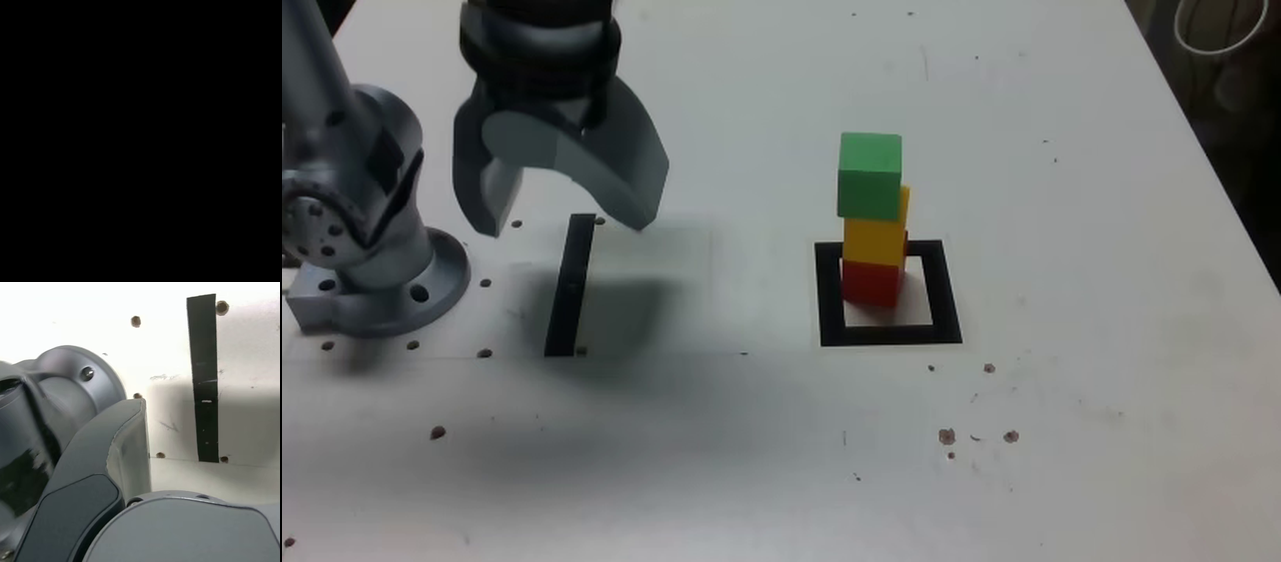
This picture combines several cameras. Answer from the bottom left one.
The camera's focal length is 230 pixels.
Query: Measure the width of the thin black strip at <204, 381> from the image. In metres, please. Roughly is fine.
Result: approx. 0.02 meters
Query: how long is the thing, the thin black strip at <204, 381>
In metres, please. Roughly is fine.
Result: approx. 0.15 meters
